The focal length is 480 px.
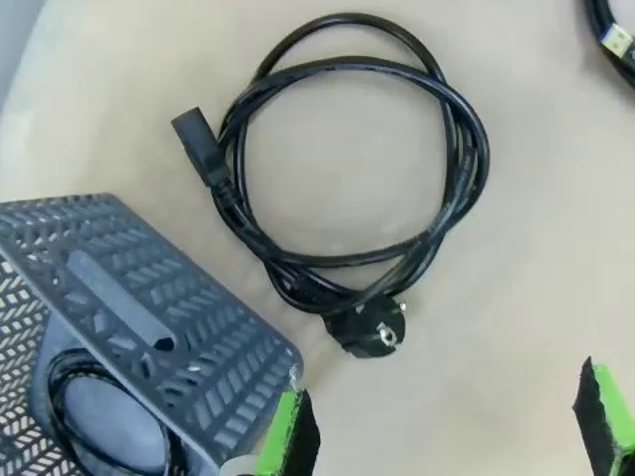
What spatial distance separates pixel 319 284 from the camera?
27.8 centimetres

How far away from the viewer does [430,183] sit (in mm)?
261

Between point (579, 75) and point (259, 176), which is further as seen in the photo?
point (259, 176)

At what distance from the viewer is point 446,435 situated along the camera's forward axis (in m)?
0.283

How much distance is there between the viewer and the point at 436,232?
0.235m

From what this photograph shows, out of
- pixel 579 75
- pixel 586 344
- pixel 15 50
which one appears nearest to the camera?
pixel 579 75

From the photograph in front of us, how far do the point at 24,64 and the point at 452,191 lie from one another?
0.360m

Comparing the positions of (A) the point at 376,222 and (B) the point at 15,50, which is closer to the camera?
(A) the point at 376,222

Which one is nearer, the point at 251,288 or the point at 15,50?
the point at 251,288

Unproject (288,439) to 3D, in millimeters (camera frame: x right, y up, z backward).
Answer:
(-7, -47, -107)

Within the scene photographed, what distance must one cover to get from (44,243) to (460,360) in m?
0.248

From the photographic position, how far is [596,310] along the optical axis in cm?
24.1

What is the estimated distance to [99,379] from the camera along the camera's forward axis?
362 millimetres

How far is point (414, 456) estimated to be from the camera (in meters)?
0.293

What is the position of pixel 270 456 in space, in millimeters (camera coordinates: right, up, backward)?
(-11, -49, -100)

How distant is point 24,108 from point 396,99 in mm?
310

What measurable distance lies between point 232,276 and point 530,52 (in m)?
0.226

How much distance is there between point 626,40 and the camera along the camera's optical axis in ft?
0.610

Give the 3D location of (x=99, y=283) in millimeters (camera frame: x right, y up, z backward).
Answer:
(-116, -24, -240)

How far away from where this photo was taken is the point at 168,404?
198 mm

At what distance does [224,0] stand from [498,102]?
178mm

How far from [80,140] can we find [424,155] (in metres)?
0.253

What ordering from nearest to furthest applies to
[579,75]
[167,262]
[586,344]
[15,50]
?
[579,75] < [586,344] < [167,262] < [15,50]
